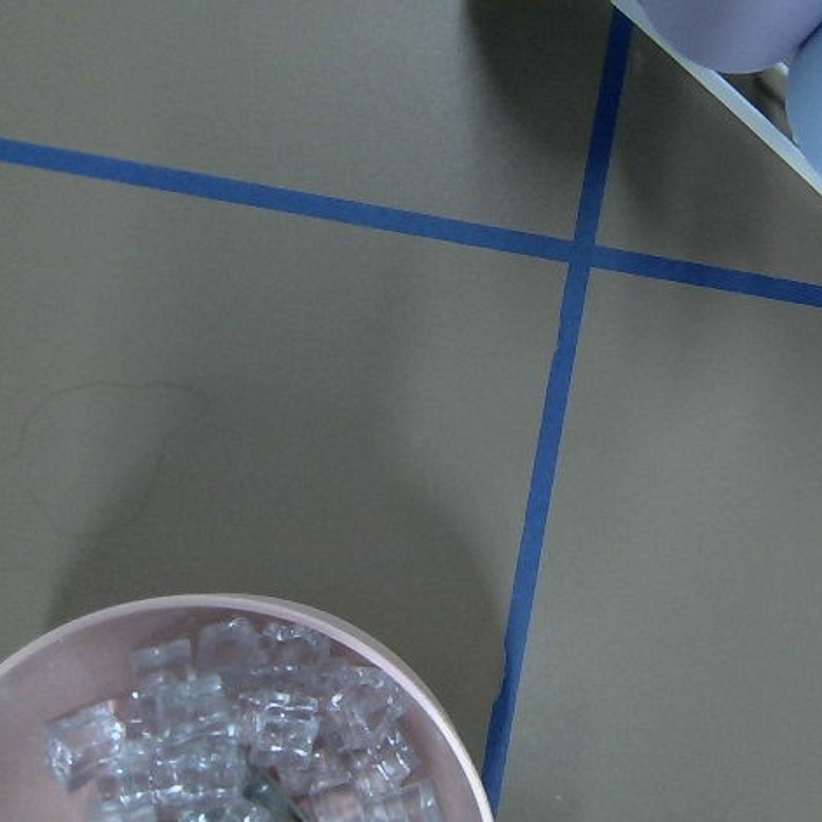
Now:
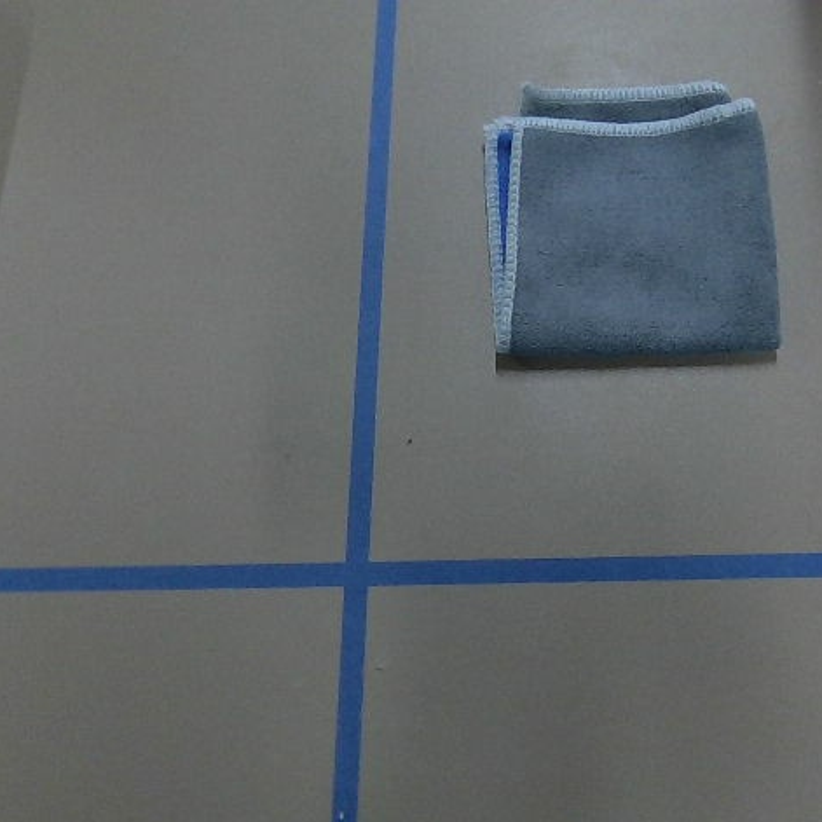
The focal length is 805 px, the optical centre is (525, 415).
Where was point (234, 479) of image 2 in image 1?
out of view
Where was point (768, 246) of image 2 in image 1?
out of view
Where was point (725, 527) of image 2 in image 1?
[59, 118]
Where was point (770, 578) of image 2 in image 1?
[91, 173]
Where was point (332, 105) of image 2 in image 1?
out of view
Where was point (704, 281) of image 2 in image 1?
out of view
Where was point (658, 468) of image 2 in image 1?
[9, 49]
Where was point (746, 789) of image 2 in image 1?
[20, 348]
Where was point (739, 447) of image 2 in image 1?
[94, 44]
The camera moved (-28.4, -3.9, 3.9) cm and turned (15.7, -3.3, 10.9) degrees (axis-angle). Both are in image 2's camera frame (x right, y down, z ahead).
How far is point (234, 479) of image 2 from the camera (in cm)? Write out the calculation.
Same point in image 1: out of view, so can't triangulate
Estimated depth: about 35.7 cm
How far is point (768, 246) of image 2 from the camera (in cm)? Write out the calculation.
Same point in image 1: out of view, so can't triangulate
Estimated depth: about 37.7 cm
